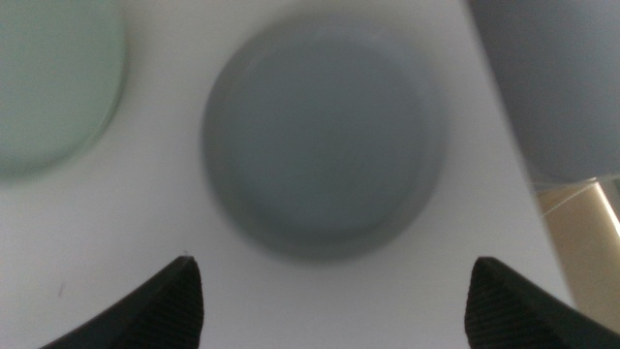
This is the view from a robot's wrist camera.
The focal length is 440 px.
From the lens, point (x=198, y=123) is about 356mm away.
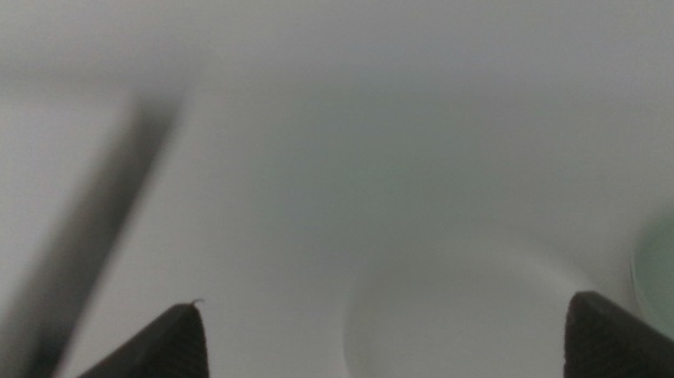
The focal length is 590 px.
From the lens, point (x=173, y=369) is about 102mm away.
